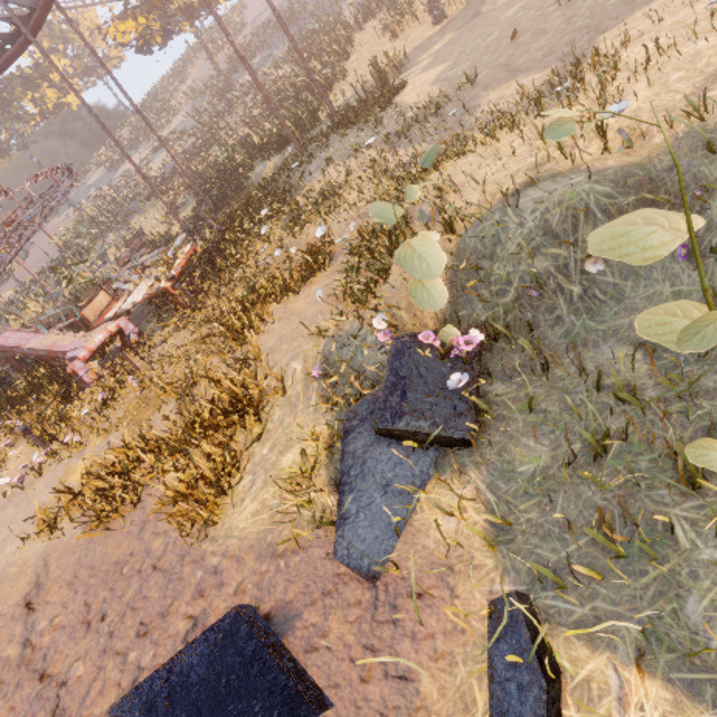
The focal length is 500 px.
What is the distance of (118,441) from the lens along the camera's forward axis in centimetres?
708

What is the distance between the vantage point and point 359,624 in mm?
3583

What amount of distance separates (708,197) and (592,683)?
3492mm

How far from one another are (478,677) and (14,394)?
48.7 ft

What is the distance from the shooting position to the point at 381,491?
419cm

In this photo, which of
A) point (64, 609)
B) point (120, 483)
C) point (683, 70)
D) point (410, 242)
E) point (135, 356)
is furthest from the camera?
point (135, 356)

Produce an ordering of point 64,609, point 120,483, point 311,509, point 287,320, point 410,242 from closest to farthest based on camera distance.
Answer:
1. point 410,242
2. point 311,509
3. point 64,609
4. point 120,483
5. point 287,320

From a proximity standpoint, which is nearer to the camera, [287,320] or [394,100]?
[287,320]

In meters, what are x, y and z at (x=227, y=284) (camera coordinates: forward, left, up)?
(11.47, 3.01, 1.72)

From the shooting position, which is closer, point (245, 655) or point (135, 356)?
point (245, 655)

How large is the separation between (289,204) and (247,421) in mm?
8134

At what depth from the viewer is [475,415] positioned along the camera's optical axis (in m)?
4.30

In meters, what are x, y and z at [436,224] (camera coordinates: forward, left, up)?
(6.11, -0.98, 1.68)

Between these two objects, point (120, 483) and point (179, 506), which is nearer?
point (179, 506)

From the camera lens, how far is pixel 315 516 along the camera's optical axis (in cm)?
465

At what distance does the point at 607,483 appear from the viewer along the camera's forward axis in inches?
131

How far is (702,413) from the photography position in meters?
3.33

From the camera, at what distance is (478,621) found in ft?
10.3

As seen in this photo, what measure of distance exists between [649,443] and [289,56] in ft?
142

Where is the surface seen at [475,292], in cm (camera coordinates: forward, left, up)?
(530, -127, 72)

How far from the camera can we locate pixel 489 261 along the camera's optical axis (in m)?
5.13

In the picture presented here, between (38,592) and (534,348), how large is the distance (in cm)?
612

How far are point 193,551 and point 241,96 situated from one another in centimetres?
4319
